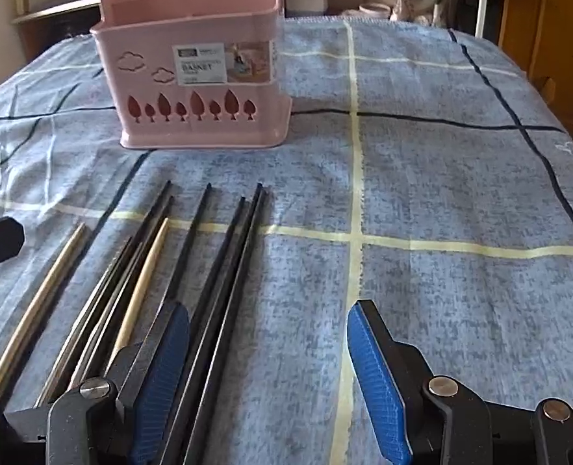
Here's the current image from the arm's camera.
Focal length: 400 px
In this picture, how far from the camera is the blue checked tablecloth at 463,197? (Unit: centimetres)
approximately 25.4 cm
Depth to the chopsticks at 208,292, please. (Unit: centimetres)
approximately 21.2 cm
Point 526,11 vs point 480,148, which is nearer the lens?
point 480,148
How much extra distance from the camera does point 571,172 have compared with point 79,407? (Unit: centimetres)
approximately 20.1 cm
Find the real distance, not the image one, between the pink basket at 197,74 and the blue checked tablecloth at 463,197. (Unit: centimetres)
approximately 21.1 cm
How far off is point 559,366 from whoever took this picture? (Unit: centimetres)
approximately 16.3 cm
what is distance of the pink basket at 197,74 to the camera
(Unit: centimetres)
approximately 27.6 cm
